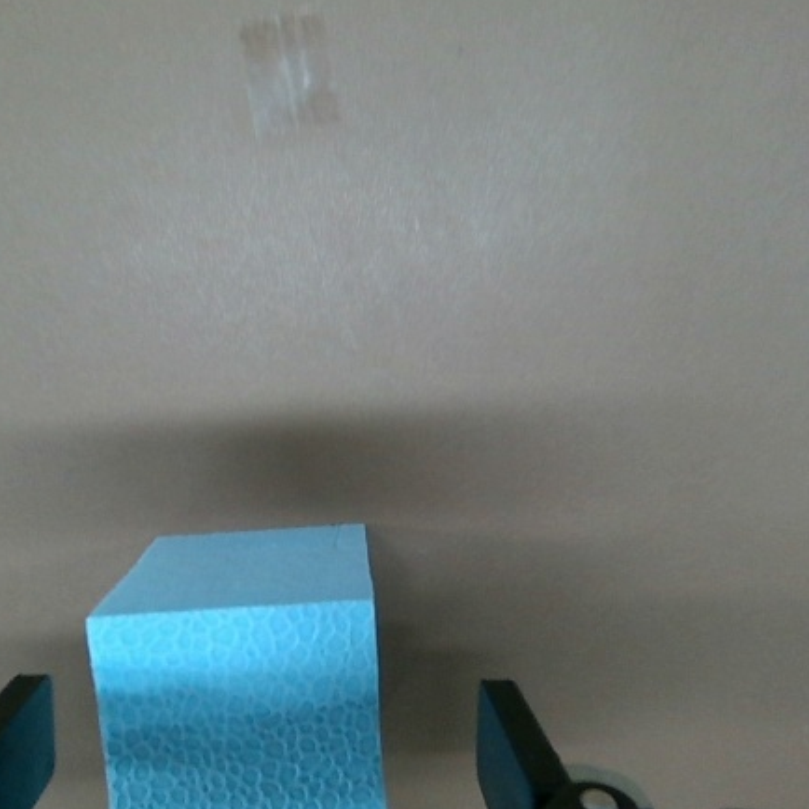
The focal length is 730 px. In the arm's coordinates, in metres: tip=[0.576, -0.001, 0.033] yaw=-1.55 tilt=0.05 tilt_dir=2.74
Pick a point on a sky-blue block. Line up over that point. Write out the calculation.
Sky-blue block: at (235, 645)
Going straight down, the gripper lands at: (268, 693)
Gap right in the image ≈ -0.004 m
Gap up in the image ≈ 0.023 m
Image right, in the arm's axes = (cos(yaw), sin(yaw)) = (cos(-1.55), sin(-1.55)) = (0.021, -1.000)
Image up, in the arm's axes = (-sin(yaw), cos(yaw)) = (1.000, 0.021)
Move = gap right · image right + gap up · image up = -0.004 · (0.021, -1.000) + 0.023 · (1.000, 0.021) = (0.023, 0.004) m
Goal = tip + move = (0.576, -0.001) + (0.023, 0.004) = (0.599, 0.003) m
Distance to move = √(0.023² + 0.004²) = 0.023 m
Lined up before the move (within 0.02 m)? 0.023 ≥ 0.02, so no
